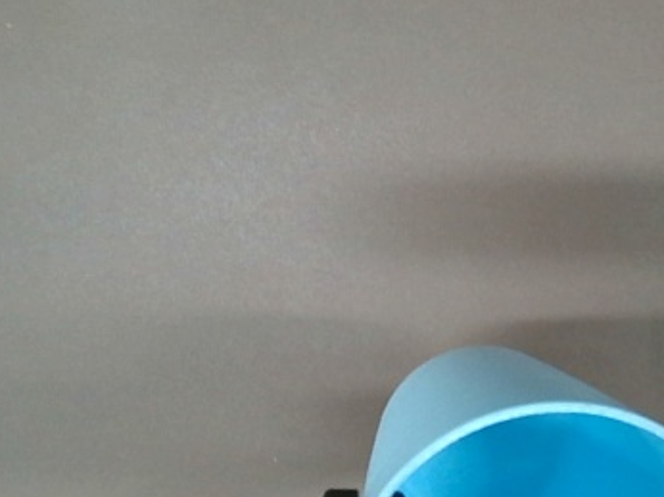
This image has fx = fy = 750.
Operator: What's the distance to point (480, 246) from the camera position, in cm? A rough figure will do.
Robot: The camera is 25 cm from point (480, 246).
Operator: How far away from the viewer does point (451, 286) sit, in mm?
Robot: Somewhere near 257 mm.
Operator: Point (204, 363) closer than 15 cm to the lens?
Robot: No.
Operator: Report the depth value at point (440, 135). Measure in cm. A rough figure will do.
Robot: That's 25 cm.
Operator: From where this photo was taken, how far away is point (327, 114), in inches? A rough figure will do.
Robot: 10 in.
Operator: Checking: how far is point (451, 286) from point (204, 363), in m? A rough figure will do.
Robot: It's about 0.09 m.
